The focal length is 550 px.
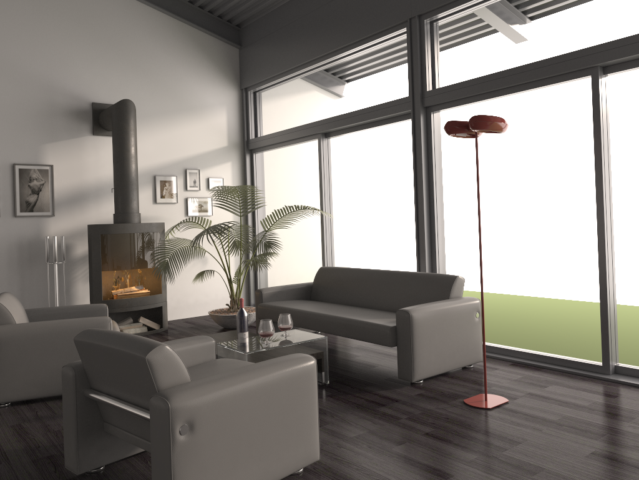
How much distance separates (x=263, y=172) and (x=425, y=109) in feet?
10.5

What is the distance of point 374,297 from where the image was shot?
5.00 meters

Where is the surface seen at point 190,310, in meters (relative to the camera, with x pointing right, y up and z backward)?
(-1.68, -1.19, -7.19)

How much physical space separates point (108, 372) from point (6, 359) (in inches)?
69.2

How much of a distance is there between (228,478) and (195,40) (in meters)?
6.27

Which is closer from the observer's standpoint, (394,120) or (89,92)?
(394,120)

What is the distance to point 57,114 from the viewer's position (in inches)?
247

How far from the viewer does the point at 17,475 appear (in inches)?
105

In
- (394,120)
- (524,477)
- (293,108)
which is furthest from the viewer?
(293,108)

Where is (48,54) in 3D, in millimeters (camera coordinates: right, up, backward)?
(-3054, 1850, -6229)

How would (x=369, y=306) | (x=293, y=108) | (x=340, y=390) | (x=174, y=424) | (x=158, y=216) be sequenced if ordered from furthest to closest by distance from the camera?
1. (x=293, y=108)
2. (x=158, y=216)
3. (x=369, y=306)
4. (x=340, y=390)
5. (x=174, y=424)

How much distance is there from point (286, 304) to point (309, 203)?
3.45 metres

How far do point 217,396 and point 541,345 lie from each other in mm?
3701

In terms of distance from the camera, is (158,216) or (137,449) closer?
(137,449)

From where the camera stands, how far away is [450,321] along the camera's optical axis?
4119 millimetres

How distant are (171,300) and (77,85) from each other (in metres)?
2.81

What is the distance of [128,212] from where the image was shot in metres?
6.08

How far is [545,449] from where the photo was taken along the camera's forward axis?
2.77m

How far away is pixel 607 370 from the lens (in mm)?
3942

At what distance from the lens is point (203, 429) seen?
2151 millimetres

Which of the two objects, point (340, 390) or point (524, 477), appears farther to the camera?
point (340, 390)

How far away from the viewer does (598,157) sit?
3956mm

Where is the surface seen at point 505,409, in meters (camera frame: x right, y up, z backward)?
(1.13, -1.16, -3.37)
